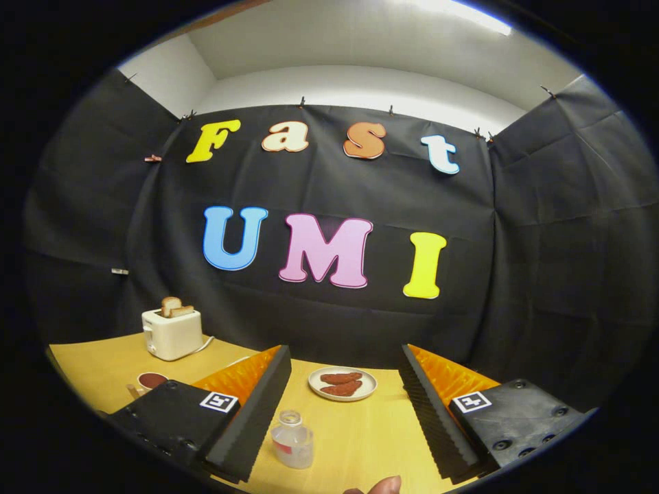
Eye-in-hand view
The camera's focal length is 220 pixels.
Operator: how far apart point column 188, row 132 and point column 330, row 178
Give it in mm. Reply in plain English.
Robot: roughly 1074 mm
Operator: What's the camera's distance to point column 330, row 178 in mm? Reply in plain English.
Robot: Roughly 927 mm from the viewpoint.
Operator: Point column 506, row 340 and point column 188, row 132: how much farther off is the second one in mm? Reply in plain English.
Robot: Around 417 mm, I think.
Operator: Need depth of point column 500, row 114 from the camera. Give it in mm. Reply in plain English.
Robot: Somewhere near 980 mm.
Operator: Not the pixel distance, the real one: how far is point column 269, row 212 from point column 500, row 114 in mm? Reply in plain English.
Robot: I'd say 1751 mm.
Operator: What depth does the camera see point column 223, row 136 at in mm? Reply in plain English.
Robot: Its depth is about 1008 mm.
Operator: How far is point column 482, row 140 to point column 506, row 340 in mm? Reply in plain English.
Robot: The distance is about 1221 mm.
